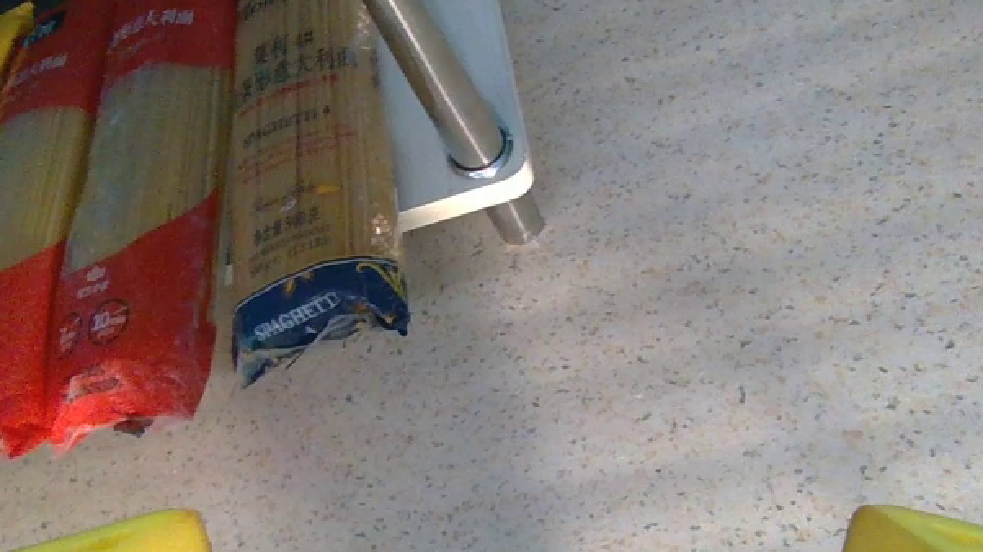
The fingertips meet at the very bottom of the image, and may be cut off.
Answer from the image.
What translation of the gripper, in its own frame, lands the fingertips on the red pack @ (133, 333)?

158mm left, then 53mm down, then 158mm forward

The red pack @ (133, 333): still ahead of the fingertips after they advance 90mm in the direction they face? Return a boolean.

true

